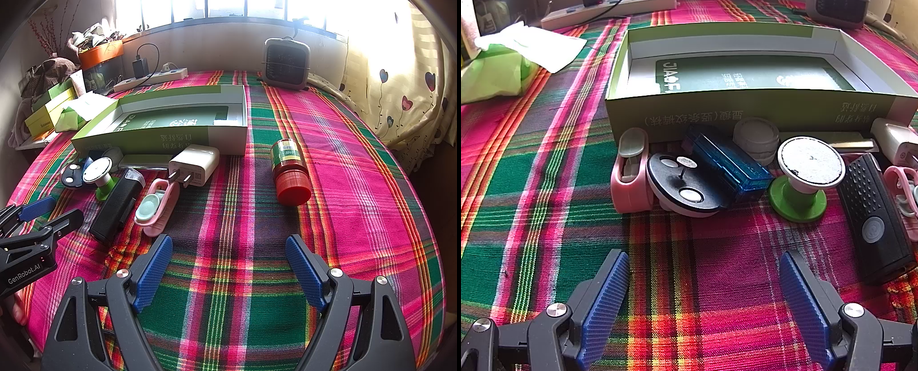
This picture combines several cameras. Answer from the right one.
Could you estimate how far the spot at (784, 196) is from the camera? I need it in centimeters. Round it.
14 centimeters.
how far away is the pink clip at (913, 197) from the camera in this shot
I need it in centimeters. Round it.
12 centimeters.
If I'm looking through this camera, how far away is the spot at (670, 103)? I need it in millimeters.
153 millimeters.
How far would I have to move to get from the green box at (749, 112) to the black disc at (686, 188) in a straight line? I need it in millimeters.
69 millimeters.
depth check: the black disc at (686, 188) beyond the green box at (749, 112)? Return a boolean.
False
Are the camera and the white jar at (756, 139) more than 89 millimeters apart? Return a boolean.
True
